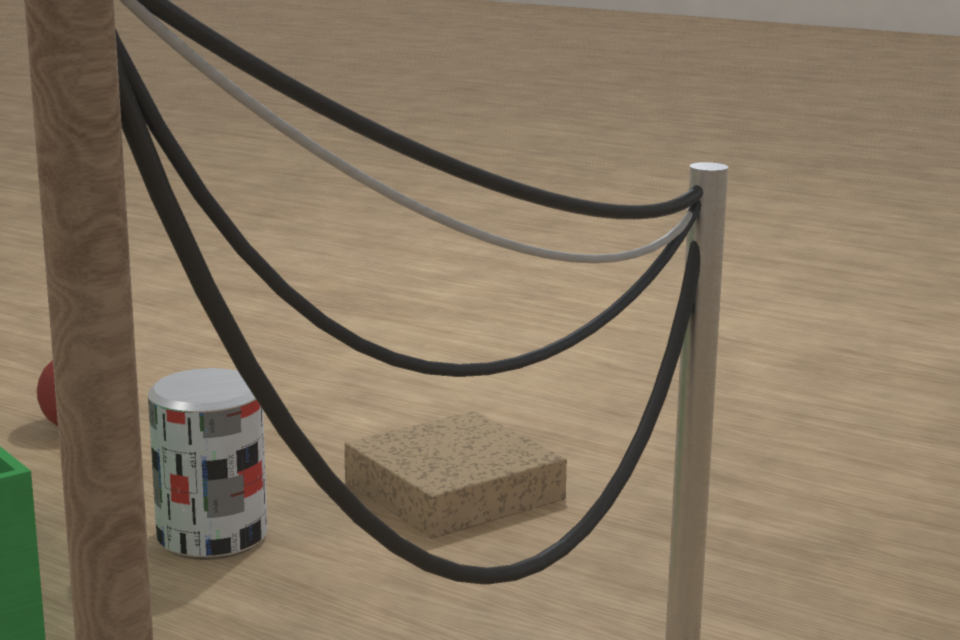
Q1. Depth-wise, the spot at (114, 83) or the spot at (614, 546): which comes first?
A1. spot at (114, 83)

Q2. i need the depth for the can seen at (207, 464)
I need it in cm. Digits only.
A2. 97.8

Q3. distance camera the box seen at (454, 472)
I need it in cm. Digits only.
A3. 106.3

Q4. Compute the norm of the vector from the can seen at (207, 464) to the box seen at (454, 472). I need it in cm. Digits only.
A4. 17.9

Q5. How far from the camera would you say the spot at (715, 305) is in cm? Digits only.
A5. 71.7

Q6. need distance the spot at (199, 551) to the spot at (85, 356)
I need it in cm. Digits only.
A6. 55.7

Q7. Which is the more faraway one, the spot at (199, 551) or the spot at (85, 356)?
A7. spot at (199, 551)

